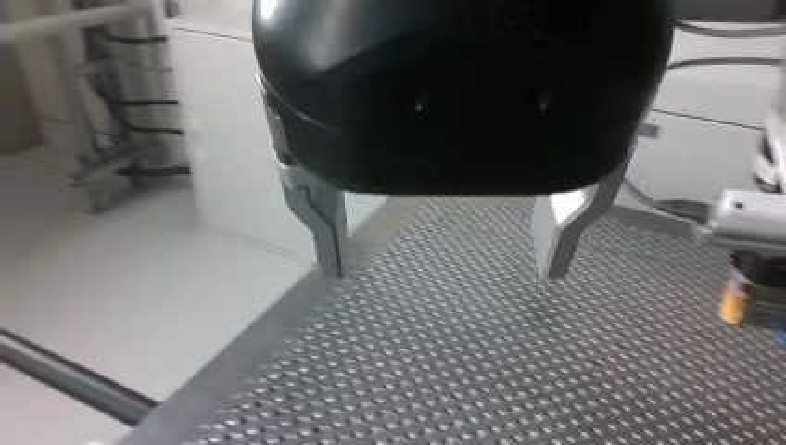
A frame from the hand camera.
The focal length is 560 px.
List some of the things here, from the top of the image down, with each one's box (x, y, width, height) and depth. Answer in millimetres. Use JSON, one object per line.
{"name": "white cabinet", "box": [169, 2, 215, 259], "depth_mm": 1782}
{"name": "black metal rail", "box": [0, 330, 158, 96], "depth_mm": 518}

